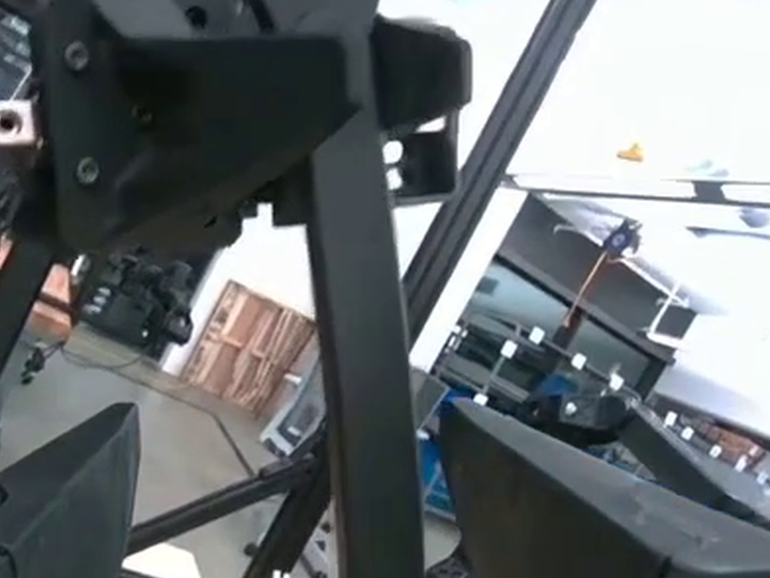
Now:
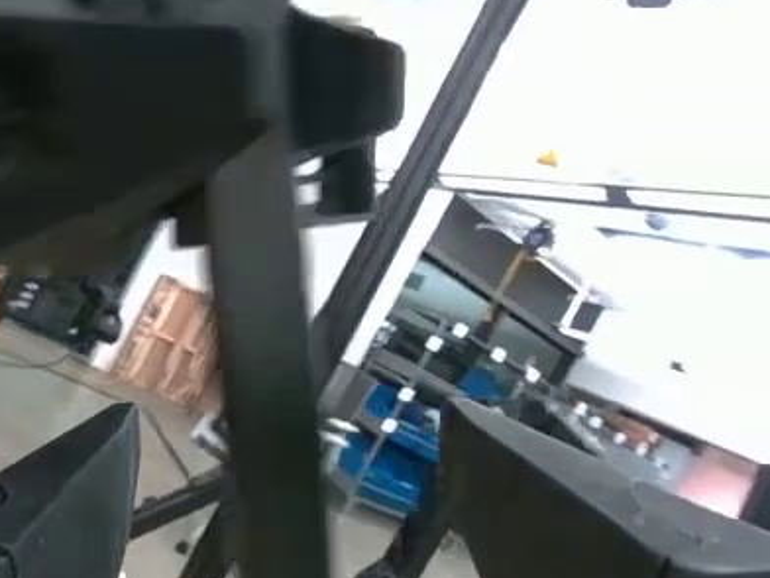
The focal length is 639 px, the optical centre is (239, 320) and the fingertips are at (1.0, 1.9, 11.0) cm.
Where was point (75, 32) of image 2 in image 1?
[203, 48]
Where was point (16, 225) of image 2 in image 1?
[152, 203]
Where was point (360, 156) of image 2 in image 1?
[444, 137]
